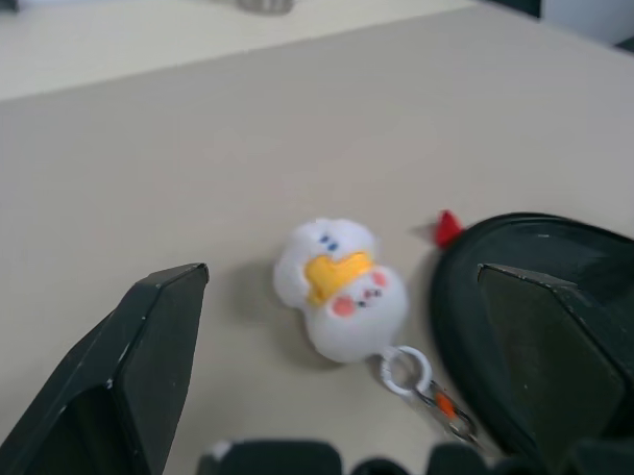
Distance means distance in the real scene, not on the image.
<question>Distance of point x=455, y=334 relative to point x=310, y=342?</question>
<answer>Approx. 7.1 centimeters</answer>
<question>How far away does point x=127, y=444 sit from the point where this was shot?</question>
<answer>Approx. 6.3 centimeters</answer>
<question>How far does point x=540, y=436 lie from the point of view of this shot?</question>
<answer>Approx. 7.8 centimeters</answer>
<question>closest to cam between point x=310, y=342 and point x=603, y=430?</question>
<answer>Point x=603, y=430</answer>
